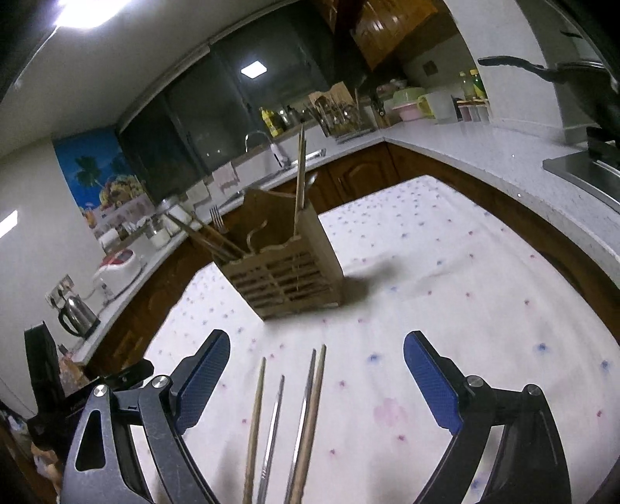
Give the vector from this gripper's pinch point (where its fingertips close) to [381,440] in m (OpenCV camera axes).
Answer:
(0.055, 0.113, 0.030)

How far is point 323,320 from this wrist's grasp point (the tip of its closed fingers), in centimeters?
19.2

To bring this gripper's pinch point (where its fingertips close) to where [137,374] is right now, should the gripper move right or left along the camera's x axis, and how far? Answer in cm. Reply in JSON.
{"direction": "left", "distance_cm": 16.8}

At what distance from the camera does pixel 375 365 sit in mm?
227

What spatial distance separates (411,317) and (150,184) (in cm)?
266.7

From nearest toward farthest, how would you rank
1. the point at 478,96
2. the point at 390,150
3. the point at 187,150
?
1. the point at 478,96
2. the point at 390,150
3. the point at 187,150

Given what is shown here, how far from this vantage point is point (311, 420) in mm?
203

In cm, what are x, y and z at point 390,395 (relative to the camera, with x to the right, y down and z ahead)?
(7.0, 12.0, 19.2)

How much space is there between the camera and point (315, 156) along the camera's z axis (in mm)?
1477

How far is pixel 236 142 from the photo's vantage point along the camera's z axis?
1795 mm

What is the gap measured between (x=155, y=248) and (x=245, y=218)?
1671mm

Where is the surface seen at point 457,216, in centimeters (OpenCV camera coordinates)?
(24.4, -8.6, 35.1)

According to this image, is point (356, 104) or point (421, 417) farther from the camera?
point (356, 104)

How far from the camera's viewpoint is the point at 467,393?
0.062 m

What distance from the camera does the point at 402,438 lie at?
15.2 cm

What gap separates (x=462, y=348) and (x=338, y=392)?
0.131 metres

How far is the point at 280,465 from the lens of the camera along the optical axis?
0.169 metres

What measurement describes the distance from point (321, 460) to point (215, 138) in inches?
89.63

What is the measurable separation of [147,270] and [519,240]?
1589 mm

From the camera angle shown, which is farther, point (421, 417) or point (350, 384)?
point (350, 384)

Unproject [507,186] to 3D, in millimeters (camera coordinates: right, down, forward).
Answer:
(317, -132, 281)

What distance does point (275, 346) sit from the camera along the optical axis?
1.041ft

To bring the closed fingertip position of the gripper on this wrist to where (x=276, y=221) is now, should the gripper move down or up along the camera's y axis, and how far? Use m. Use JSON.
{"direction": "up", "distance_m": 0.100}

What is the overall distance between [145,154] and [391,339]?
107.31 inches

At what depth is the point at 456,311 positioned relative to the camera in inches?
8.88

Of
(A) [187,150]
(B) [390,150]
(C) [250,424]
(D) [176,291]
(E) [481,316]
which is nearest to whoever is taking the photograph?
(E) [481,316]

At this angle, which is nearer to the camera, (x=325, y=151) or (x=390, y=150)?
(x=390, y=150)
